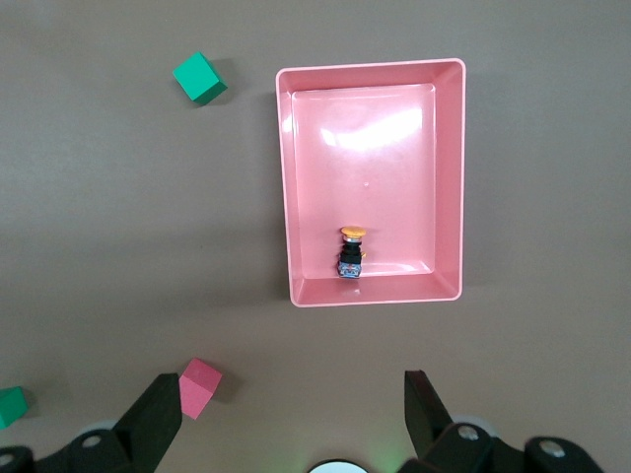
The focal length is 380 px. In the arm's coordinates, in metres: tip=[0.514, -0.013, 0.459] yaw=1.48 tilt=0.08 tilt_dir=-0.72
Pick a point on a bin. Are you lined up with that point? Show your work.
Bin: at (375, 298)
Spot straight below the gripper: (322, 222)
Offset right in the image ≈ 0.078 m
Offset up in the image ≈ -0.098 m
Image right, in the arm's axes = (cos(yaw), sin(yaw)) = (cos(1.48), sin(1.48)) = (0.091, 0.996)
Image up, in the arm's axes = (-sin(yaw), cos(yaw)) = (-0.996, 0.091)
Move = offset right × image right + offset up × image up = 0.078 × (0.091, 0.996) + (-0.098) × (-0.996, 0.091) = (0.105, 0.069) m
Goal = tip + move = (0.514, -0.013) + (0.105, 0.069) = (0.619, 0.056) m
Distance to move = √(0.105² + 0.069²) = 0.126 m
Lined up (within 0.02 m)? 0.126 ≥ 0.02, so no
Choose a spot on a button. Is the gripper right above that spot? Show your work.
Button: at (351, 251)
Spot straight below the gripper: (322, 222)
Offset right in the image ≈ 0.046 m
Offset up in the image ≈ -0.043 m
Image right, in the arm's axes = (cos(yaw), sin(yaw)) = (cos(1.48), sin(1.48)) = (0.091, 0.996)
Image up, in the arm's axes = (-sin(yaw), cos(yaw)) = (-0.996, 0.091)
Move = offset right × image right + offset up × image up = 0.046 × (0.091, 0.996) + (-0.043) × (-0.996, 0.091) = (0.047, 0.042) m
Goal = tip + move = (0.514, -0.013) + (0.047, 0.042) = (0.561, 0.029) m
Distance to move = √(0.047² + 0.042²) = 0.063 m
Lined up (within 0.02 m)? 0.063 ≥ 0.02, so no
